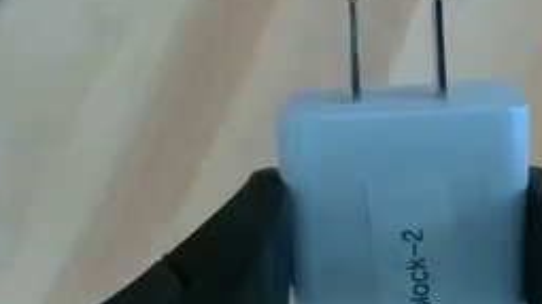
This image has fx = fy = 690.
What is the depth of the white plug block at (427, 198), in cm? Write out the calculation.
Actual span ≈ 3.2 cm
Edge pixels: (292, 198), (526, 198)
Apparent span = 526 − 292 = 234 px
Depth = focal length × actual span ÷ apparent span = 690 × 3.2 ÷ 234 = 9.4 cm
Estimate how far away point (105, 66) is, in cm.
22.7
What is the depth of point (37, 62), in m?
0.229
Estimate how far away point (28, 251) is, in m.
0.211
